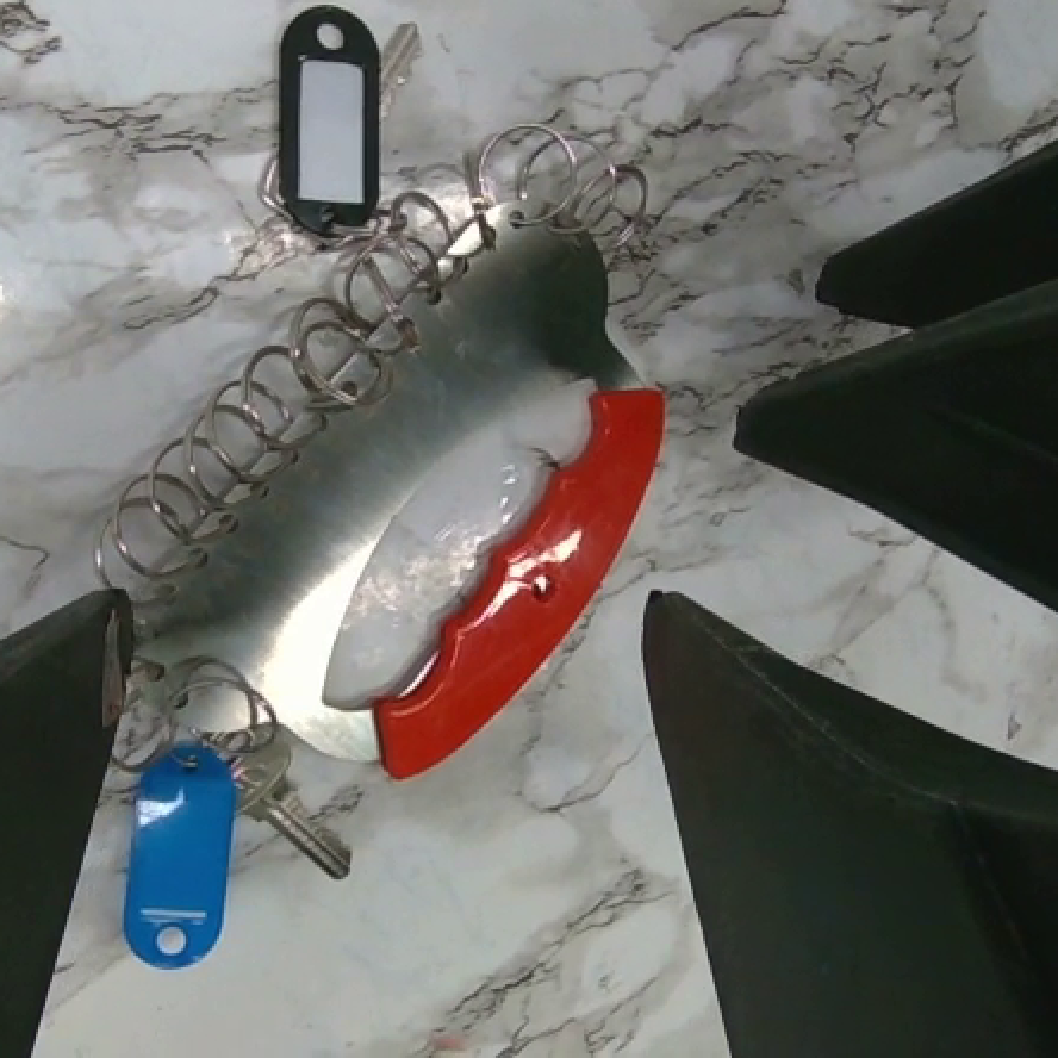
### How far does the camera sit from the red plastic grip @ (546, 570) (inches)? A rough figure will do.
9in, roughly.

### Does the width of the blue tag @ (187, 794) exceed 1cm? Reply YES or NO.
YES

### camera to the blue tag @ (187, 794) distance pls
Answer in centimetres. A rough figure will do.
Approximately 21cm.

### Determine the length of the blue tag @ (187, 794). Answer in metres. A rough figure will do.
Estimated 0.05m.

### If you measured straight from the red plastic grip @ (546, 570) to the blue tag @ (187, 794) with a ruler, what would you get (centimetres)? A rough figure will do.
I'd say 10cm.

